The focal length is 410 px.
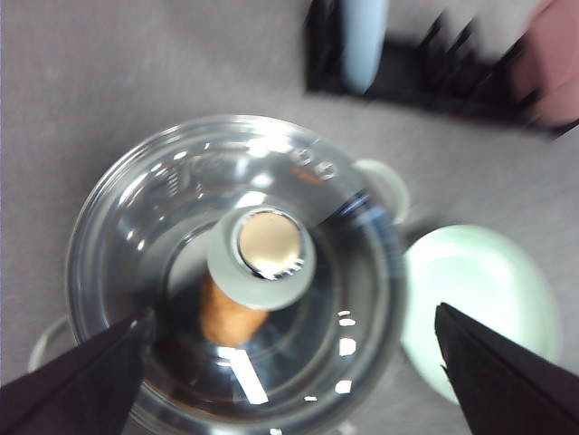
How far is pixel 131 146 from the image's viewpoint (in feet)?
1.501

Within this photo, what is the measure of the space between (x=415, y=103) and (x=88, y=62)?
0.421 meters

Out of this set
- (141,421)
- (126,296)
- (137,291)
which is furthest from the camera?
(137,291)

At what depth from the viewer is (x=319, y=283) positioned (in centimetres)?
41.9

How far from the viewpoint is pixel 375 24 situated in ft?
1.365

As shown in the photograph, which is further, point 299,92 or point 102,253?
point 299,92

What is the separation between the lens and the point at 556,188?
0.604 metres

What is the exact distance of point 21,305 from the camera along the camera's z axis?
37.8 cm

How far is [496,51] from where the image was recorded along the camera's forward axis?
684 mm

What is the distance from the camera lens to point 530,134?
63.1cm

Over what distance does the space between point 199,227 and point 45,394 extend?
0.320m

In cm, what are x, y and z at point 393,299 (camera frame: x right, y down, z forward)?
(7.3, 6.5, 32.5)

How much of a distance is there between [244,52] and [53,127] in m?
0.250

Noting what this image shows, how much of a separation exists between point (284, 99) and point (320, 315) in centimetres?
28.6

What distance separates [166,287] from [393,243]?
207 mm

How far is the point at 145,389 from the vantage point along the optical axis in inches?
10.40

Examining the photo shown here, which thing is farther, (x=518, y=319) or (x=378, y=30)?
(x=518, y=319)

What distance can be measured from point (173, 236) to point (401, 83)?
1.289ft

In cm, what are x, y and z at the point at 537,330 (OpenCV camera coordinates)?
(28.2, 13.5, 49.3)

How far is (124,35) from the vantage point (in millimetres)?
509

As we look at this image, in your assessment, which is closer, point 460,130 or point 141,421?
point 141,421

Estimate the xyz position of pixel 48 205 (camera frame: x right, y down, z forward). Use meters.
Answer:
(-0.253, -0.012, 0.414)

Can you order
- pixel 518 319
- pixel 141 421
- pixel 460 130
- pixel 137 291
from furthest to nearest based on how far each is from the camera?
pixel 460 130, pixel 518 319, pixel 137 291, pixel 141 421
